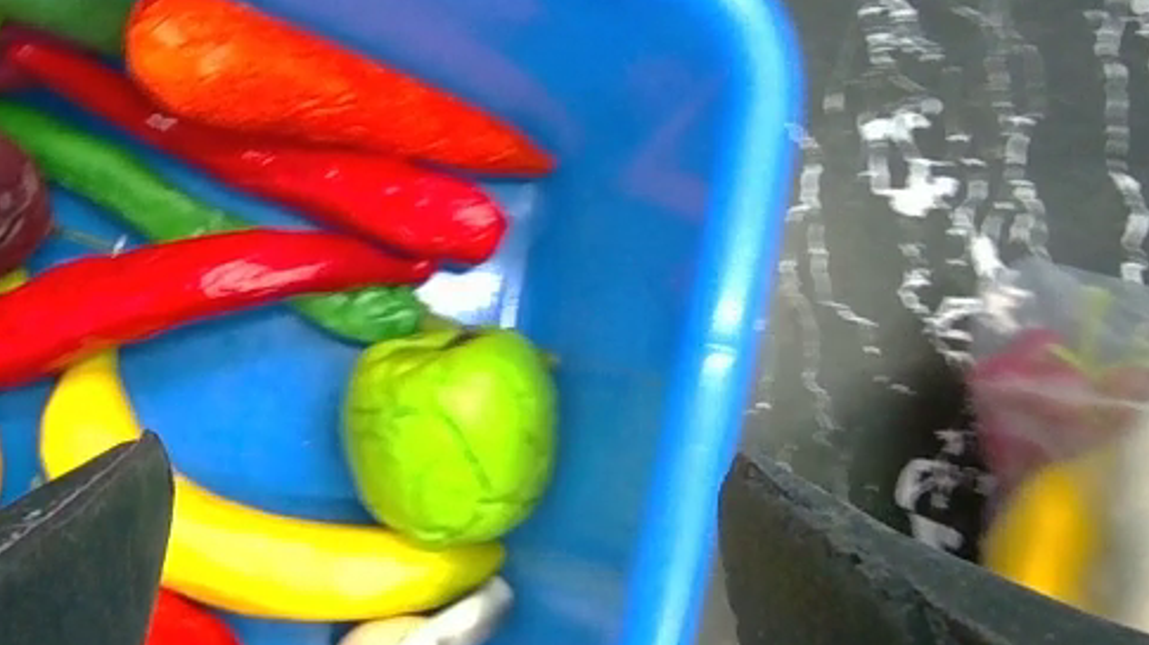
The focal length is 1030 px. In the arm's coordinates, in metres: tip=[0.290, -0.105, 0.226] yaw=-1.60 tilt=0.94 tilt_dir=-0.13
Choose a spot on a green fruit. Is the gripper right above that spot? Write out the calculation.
Green fruit: pixel (446, 423)
Spot straight below the gripper: (382, 434)
Error right in the image ≈ 0.018 m
Error up in the image ≈ 0.004 m
Image right, in the arm's axes = (cos(yaw), sin(yaw)) = (cos(-1.60), sin(-1.60)) = (-0.029, -1.000)
Image up, in the arm's axes = (-sin(yaw), cos(yaw)) = (1.000, -0.029)
Move = error right * image right + error up * image up = 0.018 * (-0.029, -1.000) + 0.004 * (1.000, -0.029) = (0.003, -0.018) m
Target = tip + move = (0.290, -0.105) + (0.003, -0.018) = (0.293, -0.123) m
Distance to move = sqrt(0.003^2 + (-0.018)^2) = 0.018 m
Lined up (within 0.02 m)? 0.018 < 0.02, so yes
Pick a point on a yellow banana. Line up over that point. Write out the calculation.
Yellow banana: pixel (259, 565)
Spot straight below the gripper: (382, 434)
Error right in the image ≈ -0.036 m
Error up in the image ≈ -0.040 m
Image right, in the arm's axes = (cos(yaw), sin(yaw)) = (cos(-1.60), sin(-1.60)) = (-0.029, -1.000)
Image up, in the arm's axes = (-sin(yaw), cos(yaw)) = (1.000, -0.029)
Move = error right * image right + error up * image up = -0.036 * (-0.029, -1.000) + (-0.040) * (1.000, -0.029) = (-0.039, 0.037) m
Target = tip + move = (0.290, -0.105) + (-0.039, 0.037) = (0.251, -0.068) m
Distance to move = sqrt((-0.039)^2 + 0.037^2) = 0.054 m
Lined up before the move (within 0.02 m)? 0.054 >= 0.02, so no
